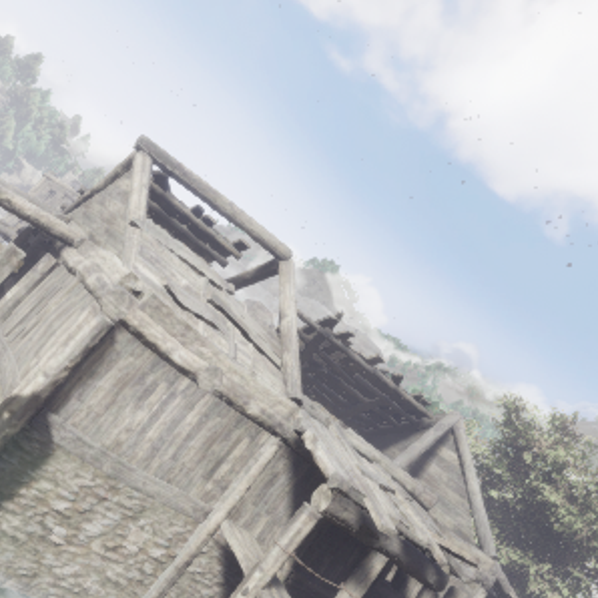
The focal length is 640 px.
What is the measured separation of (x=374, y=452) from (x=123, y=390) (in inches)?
292

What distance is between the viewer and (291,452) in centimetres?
1432

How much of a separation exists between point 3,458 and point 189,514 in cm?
409

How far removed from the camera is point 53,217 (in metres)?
15.3

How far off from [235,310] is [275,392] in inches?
80.8

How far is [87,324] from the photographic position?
1133 centimetres

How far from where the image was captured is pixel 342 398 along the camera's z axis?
2344cm

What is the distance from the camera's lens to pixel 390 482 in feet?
48.6

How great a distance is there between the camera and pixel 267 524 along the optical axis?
1442 centimetres

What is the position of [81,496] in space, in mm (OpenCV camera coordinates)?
(-4260, 3886, 12043)

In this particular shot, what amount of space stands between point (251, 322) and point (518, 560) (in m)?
16.0

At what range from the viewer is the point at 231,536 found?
13267mm

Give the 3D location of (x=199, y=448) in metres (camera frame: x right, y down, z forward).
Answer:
(-2.12, 3.19, 13.19)

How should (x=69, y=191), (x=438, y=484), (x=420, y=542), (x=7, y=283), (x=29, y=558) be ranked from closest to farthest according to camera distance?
(x=29, y=558), (x=420, y=542), (x=7, y=283), (x=438, y=484), (x=69, y=191)

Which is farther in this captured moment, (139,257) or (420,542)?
(420,542)

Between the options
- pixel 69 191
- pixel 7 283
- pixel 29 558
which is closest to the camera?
pixel 29 558

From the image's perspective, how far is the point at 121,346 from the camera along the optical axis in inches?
469

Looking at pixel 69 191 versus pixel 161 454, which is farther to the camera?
pixel 69 191

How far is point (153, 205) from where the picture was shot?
17692mm

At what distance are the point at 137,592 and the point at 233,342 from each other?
5.73 meters

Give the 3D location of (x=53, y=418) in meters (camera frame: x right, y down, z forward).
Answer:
(-4.55, 2.24, 11.47)

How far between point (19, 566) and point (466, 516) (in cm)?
1367
